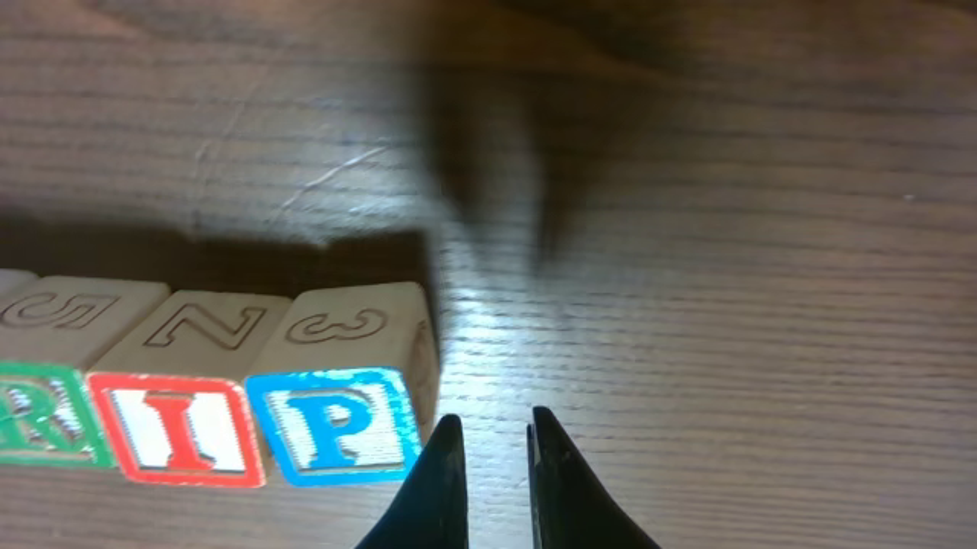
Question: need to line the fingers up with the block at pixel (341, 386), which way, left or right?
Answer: Left.

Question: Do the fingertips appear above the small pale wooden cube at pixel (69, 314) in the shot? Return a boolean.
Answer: False.

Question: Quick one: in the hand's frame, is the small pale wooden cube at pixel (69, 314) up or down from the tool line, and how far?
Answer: Up 21mm.

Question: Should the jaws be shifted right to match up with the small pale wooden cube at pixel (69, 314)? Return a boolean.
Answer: False

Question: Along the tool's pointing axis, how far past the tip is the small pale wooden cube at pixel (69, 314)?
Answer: 17mm.

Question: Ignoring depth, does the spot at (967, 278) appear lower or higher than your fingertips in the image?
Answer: Higher.

